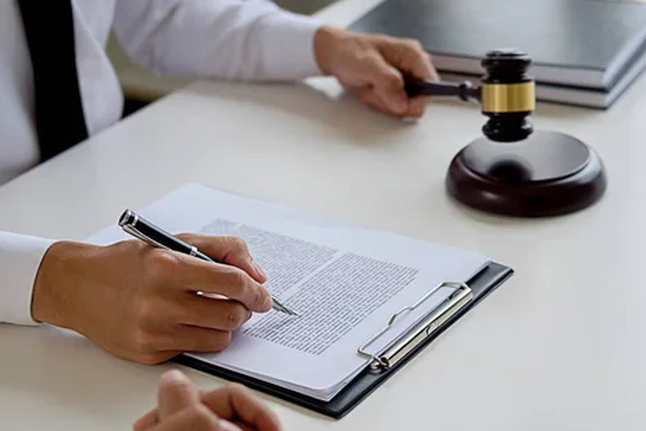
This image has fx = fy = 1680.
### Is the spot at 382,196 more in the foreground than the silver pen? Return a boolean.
false

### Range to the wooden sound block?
1.38 m

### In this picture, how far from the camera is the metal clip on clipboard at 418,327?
1.20 m

